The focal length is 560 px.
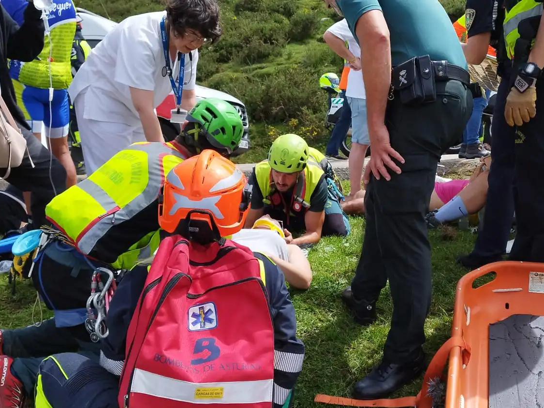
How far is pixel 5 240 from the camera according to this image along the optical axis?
4490 millimetres

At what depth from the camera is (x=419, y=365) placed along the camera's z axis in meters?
2.70

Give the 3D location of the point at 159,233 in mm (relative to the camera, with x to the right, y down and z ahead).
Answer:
(-566, 148, 2861)

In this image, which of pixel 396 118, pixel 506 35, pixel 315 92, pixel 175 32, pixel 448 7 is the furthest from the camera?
pixel 448 7

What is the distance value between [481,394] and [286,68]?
34.9ft

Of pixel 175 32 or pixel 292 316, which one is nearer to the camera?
pixel 292 316

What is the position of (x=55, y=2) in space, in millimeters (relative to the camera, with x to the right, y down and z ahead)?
(-1938, -1808, 5099)

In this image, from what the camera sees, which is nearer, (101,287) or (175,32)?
(101,287)

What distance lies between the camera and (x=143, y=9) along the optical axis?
611 inches

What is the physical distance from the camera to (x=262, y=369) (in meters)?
1.91

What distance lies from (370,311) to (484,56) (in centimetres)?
170

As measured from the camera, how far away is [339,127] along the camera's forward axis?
25.0 feet

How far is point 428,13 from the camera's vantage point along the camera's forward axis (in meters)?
2.37

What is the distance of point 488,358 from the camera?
2562mm

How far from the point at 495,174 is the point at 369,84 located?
1509mm

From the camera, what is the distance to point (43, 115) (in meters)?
5.32

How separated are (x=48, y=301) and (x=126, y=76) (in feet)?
4.69

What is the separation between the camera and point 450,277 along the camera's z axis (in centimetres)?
372

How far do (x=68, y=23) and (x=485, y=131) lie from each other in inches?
220

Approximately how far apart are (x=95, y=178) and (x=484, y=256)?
8.27 feet

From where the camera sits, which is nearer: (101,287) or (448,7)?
(101,287)

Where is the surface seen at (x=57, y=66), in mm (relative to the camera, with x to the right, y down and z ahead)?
(-1966, -1256, 5217)

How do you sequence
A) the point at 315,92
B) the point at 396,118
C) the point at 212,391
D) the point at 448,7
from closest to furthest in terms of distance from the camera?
the point at 212,391 < the point at 396,118 < the point at 315,92 < the point at 448,7
